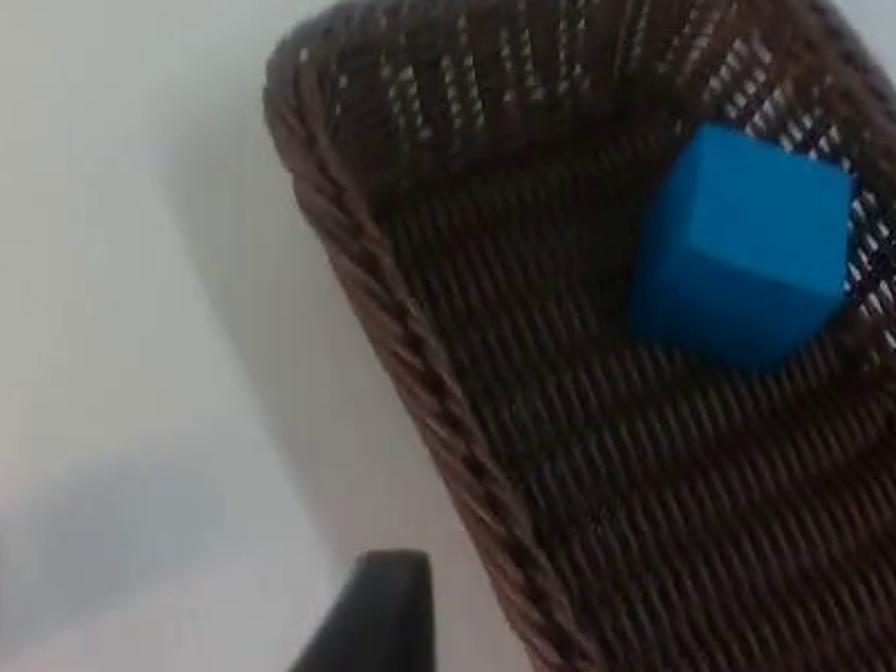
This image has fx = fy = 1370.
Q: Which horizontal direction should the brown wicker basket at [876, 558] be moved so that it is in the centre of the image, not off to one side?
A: Left.
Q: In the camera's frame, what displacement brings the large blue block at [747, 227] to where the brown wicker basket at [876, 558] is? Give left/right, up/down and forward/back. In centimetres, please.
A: 4.2cm right / 10.0cm down / 1.6cm forward.
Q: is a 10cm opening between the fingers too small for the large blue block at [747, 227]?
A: Nope.
